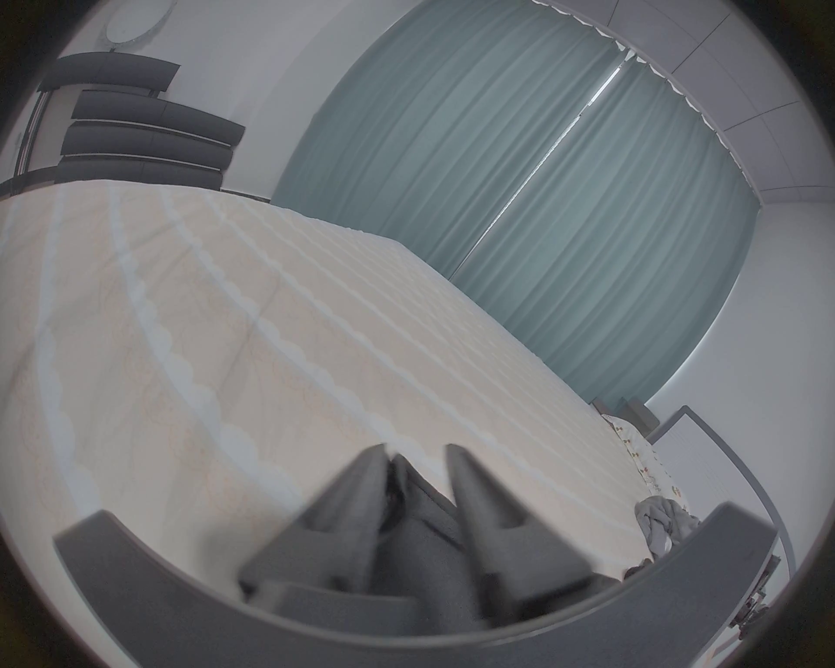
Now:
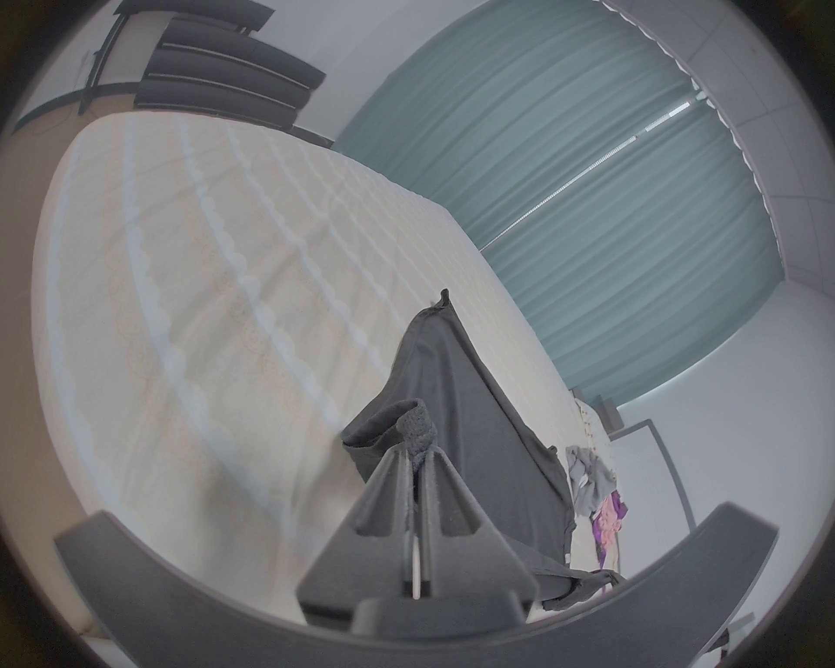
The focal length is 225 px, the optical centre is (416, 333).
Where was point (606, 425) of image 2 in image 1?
[643, 431]
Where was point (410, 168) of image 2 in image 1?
[353, 205]
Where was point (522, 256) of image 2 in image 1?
[501, 272]
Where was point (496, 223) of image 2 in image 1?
[462, 242]
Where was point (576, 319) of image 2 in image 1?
[578, 325]
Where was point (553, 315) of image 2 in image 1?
[553, 329]
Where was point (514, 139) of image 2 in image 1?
[458, 145]
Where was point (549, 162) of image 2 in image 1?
[503, 161]
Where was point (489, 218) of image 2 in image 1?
[452, 238]
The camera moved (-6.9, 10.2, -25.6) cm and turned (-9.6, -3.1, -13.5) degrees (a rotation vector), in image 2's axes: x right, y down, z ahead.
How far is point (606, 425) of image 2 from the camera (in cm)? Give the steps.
Same point in image 1: (643, 431)
Lens distortion: too large to triangulate
Depth ≈ 132.6 cm
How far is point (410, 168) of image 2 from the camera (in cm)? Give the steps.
Same point in image 1: (353, 205)
Lens distortion: too large to triangulate
Depth ≈ 149.5 cm
